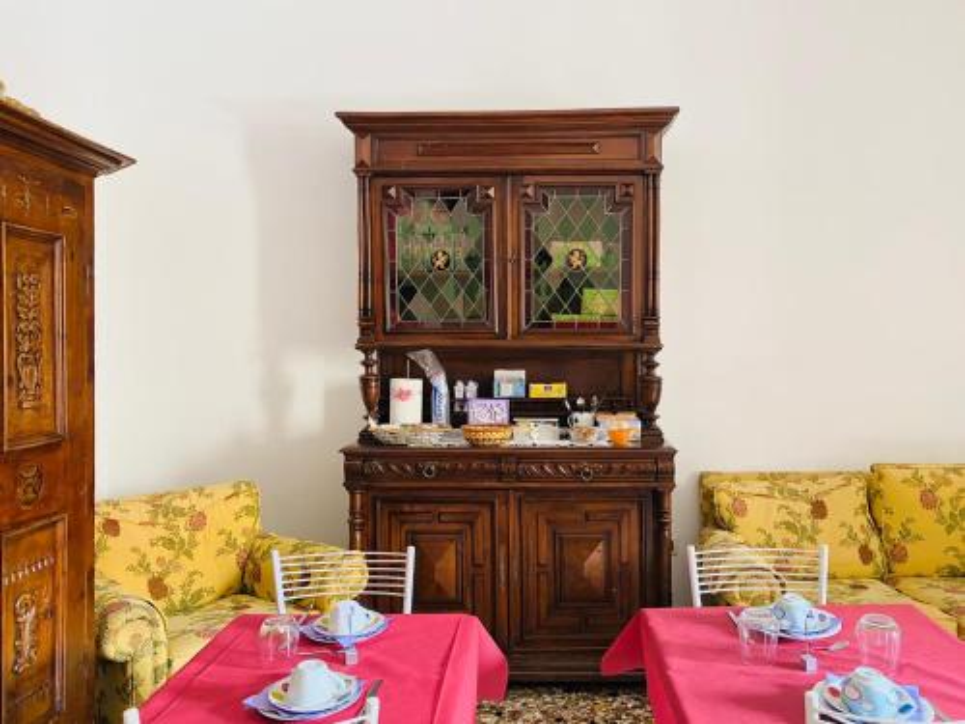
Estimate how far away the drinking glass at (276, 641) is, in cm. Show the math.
Opposite edges: (278, 613), (278, 663)
Actual size: about 10.6 cm
Size in pixels = 663 - 613 = 50 px
Focal length: about 840 px
Depth = focal length * actual size / size in pixels = 840 * 10.6 / 50 = 178.1 cm
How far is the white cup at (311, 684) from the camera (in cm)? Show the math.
Opposite edges: (286, 685), (338, 684)
Actual size: about 9.3 cm
Size in pixels = sqrt((338 - 286)^2 + (685 - 684)^2) = 52 px
Depth = focal length * actual size / size in pixels = 840 * 9.3 / 52 = 150.2 cm
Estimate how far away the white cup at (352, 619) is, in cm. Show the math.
Opposite edges: (329, 617), (370, 617)
Actual size: about 9.2 cm
Size in pixels = 370 - 329 = 41 px
Depth = focal length * actual size / size in pixels = 840 * 9.2 / 41 = 188.5 cm
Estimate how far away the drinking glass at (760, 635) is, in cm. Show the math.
Opposite edges: (757, 607), (757, 662)
Actual size: about 11.7 cm
Size in pixels = 662 - 607 = 55 px
Depth = focal length * actual size / size in pixels = 840 * 11.7 / 55 = 178.7 cm
